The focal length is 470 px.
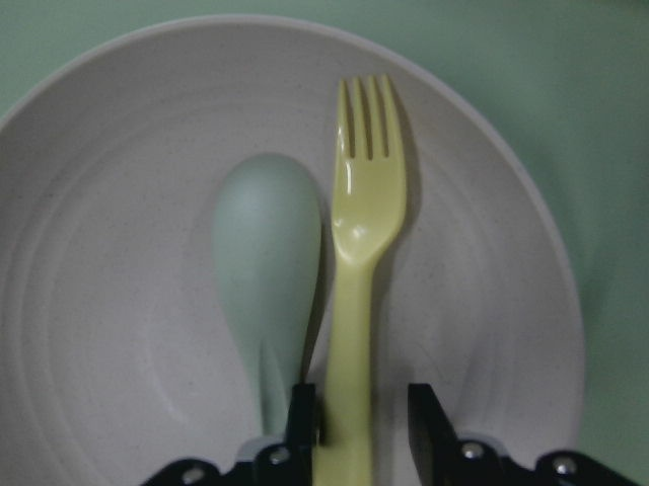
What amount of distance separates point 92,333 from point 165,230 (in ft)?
0.145

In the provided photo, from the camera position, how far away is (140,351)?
163 millimetres

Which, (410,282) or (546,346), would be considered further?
(410,282)

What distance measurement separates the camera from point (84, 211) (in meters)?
0.158

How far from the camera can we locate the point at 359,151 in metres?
0.147

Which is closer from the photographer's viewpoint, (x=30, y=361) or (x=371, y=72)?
(x=371, y=72)

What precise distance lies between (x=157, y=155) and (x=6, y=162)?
44 mm

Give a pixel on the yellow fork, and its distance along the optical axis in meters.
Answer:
[360, 203], 0.148 meters

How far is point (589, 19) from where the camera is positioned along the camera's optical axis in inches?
5.86

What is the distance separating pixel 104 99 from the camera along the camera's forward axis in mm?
146

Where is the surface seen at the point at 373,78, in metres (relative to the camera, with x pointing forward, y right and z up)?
(0.138, 0.014, 0.049)

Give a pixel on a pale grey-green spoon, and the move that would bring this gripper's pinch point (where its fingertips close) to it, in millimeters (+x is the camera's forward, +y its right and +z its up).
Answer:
(266, 254), offset (-14, -31, 55)

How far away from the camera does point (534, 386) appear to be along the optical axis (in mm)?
136

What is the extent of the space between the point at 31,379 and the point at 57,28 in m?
0.122

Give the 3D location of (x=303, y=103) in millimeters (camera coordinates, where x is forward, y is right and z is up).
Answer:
(150, -7, 45)

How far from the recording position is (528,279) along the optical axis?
13.4 cm

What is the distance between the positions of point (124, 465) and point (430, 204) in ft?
0.451

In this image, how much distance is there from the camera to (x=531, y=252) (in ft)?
0.430
